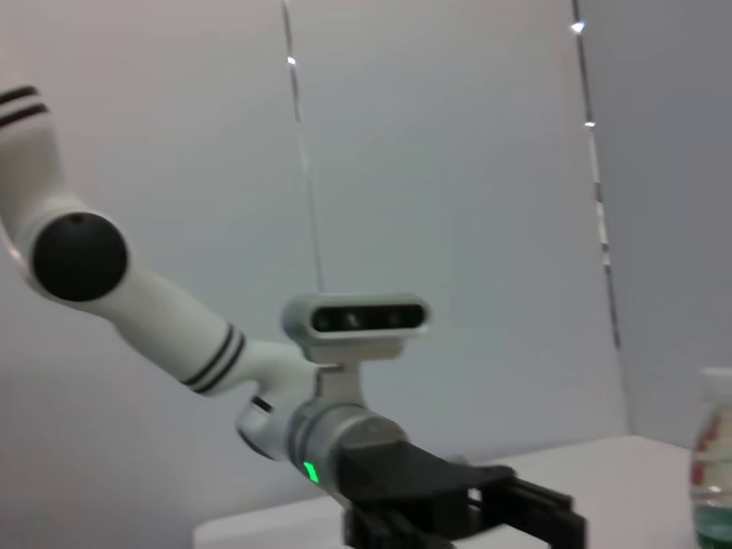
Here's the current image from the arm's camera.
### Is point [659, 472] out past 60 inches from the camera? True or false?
False

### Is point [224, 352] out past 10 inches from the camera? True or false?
True

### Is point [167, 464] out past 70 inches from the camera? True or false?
False

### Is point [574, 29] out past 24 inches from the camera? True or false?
True

